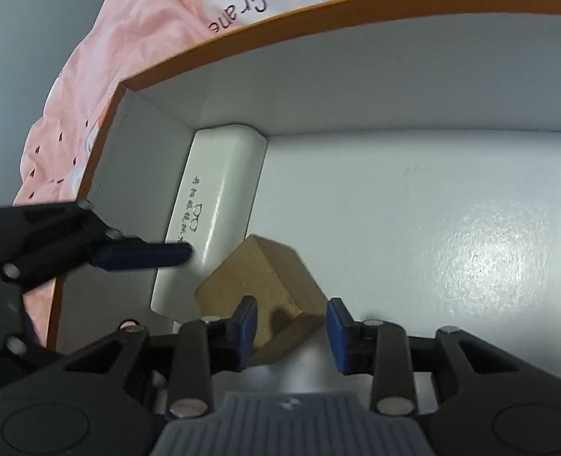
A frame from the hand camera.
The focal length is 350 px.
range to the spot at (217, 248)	0.26 metres.
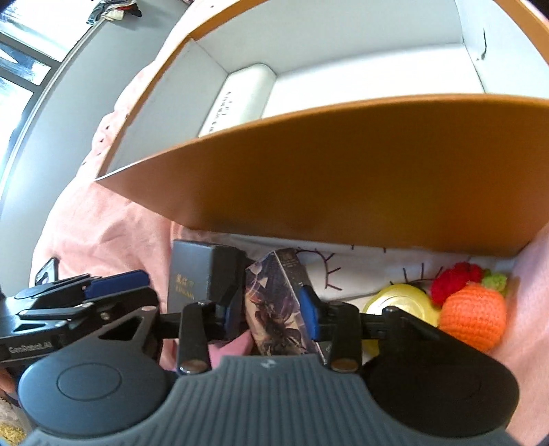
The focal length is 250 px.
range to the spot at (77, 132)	1.05 metres.
